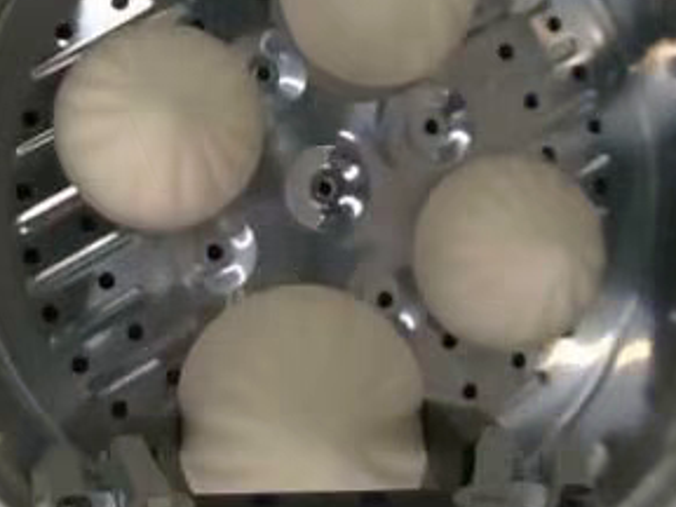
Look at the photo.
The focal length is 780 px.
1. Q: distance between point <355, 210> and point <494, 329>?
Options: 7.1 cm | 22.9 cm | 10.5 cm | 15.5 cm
7.1 cm
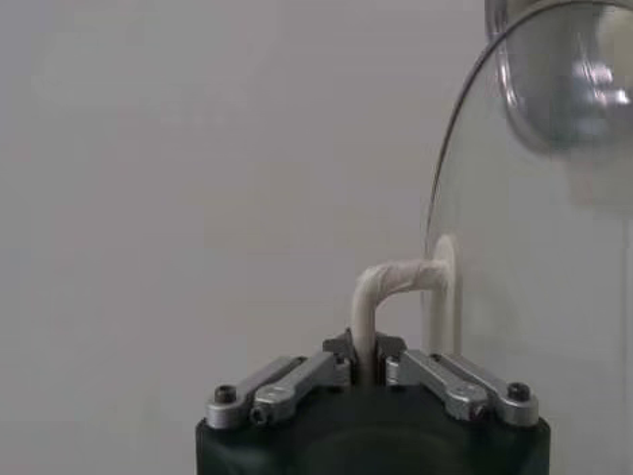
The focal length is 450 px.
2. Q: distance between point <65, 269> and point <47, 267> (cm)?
2.4 cm
